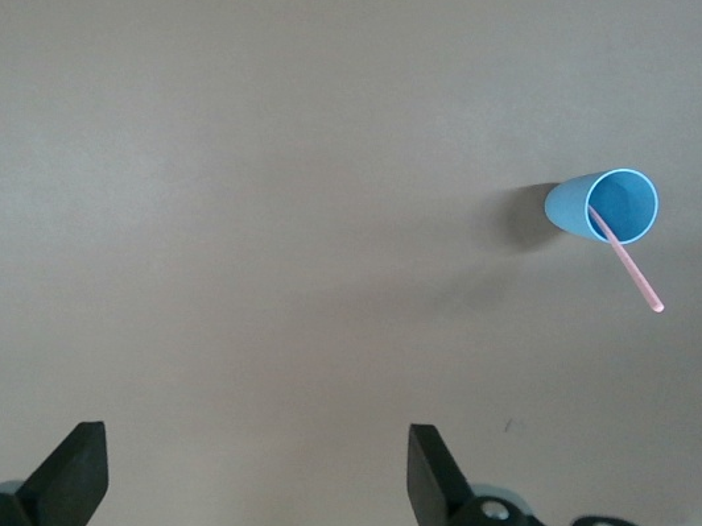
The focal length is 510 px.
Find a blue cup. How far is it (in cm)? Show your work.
Location: (623, 195)
Edges: (545, 206), (657, 206)
Size in pixels = 657 − 545 = 112 px
Physical size ≈ 11.9 cm
Distance = focal length × physical size ÷ size in pixels = 510 × 11.9 ÷ 112 = 54.2 cm
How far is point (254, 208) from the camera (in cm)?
61.1
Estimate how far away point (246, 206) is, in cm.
61.1
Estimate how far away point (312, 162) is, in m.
0.61
